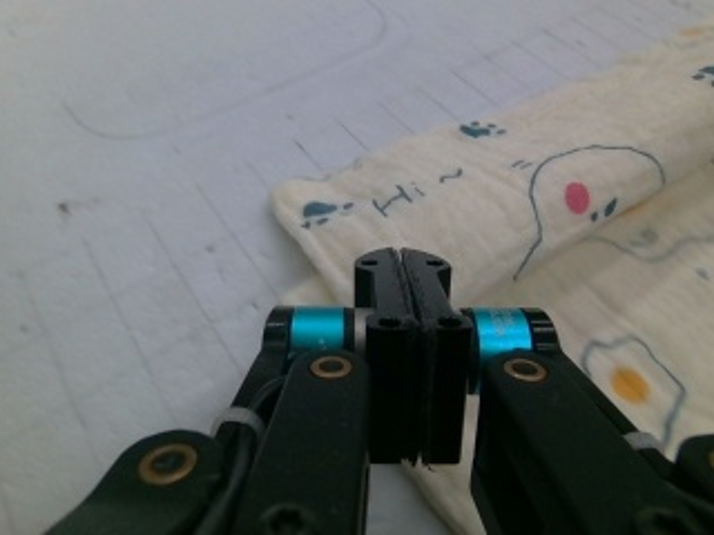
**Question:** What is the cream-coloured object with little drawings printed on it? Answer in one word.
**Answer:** Cloth

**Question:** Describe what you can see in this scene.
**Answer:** A black gripper with bright blue parts reaches in from the bottom of the photo, its jaws closed together. Beyond it, a folded piece of light fabric with printed doodles lies on a whitish surface marked with faint lines.

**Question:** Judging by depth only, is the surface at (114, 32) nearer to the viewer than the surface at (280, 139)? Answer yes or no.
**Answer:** no

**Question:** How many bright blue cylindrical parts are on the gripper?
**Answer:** There are two bright blue cylindrical parts on the gripper.

